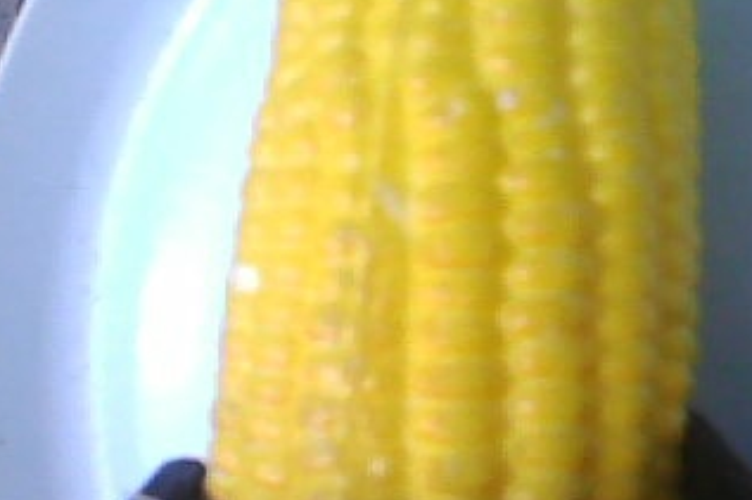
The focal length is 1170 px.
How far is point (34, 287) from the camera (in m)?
0.18
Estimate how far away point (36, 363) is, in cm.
18.1
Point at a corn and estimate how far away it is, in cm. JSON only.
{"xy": [461, 302], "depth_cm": 9.8}
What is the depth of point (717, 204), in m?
0.14
